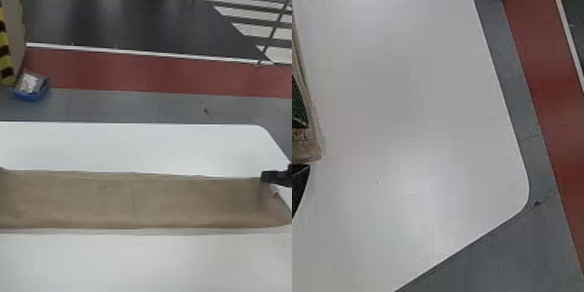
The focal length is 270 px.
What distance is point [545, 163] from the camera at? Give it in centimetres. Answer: 194.5 cm
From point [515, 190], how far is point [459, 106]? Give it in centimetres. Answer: 13.4 cm
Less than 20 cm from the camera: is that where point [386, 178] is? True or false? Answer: false
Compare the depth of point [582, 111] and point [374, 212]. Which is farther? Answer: point [582, 111]
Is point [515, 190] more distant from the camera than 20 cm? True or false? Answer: true
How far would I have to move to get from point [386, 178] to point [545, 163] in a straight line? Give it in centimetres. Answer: 187.3 cm
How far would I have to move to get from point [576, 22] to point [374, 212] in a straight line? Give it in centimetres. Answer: 312.4 cm
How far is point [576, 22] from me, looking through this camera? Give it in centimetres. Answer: 274.4 cm
